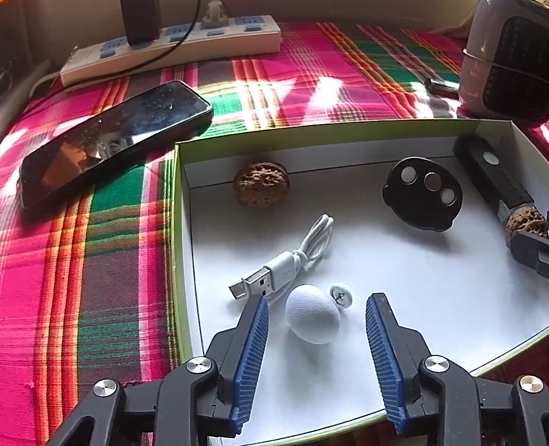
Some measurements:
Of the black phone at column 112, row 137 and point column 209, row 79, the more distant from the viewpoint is point column 209, row 79.
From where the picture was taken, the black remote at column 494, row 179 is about 171 mm away.
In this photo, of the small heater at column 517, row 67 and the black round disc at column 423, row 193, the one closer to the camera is the black round disc.
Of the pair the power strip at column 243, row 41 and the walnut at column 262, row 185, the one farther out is the power strip.
